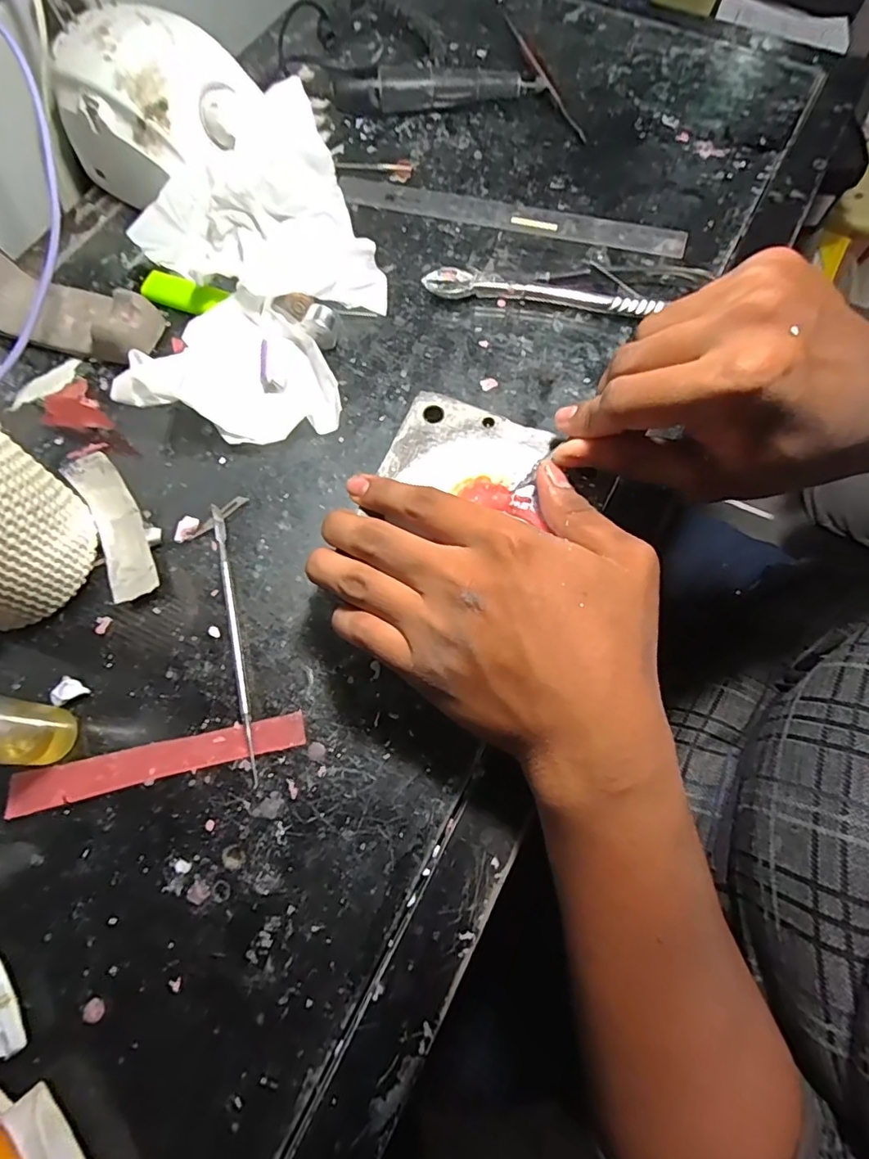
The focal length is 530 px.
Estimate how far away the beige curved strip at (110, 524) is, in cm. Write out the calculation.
Opposite edges: (84, 455), (142, 597)
True span ≈ 8.6 cm
Span in pixels = √((142 − 84)² + (597 − 455)²) = 153 px
Depth = focal length × true span ÷ span in pixels = 530 × 8.6 ÷ 153 = 29.8 cm
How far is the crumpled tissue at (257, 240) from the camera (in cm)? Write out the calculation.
Opposite edges: (273, 85), (273, 444)
True span ≈ 22.9 cm
Span in pixels = 444 − 85 = 359 px
Depth = focal length × true span ÷ span in pixels = 530 × 22.9 ÷ 359 = 33.8 cm
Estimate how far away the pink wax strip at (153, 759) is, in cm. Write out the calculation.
Opposite edges: (7, 797), (303, 723)
True span ≈ 15.4 cm
Span in pixels = √((303 − 7)² + (797 − 723)²) = 305 px
Depth = focal length × true span ÷ span in pixels = 530 × 15.4 ÷ 305 = 26.8 cm
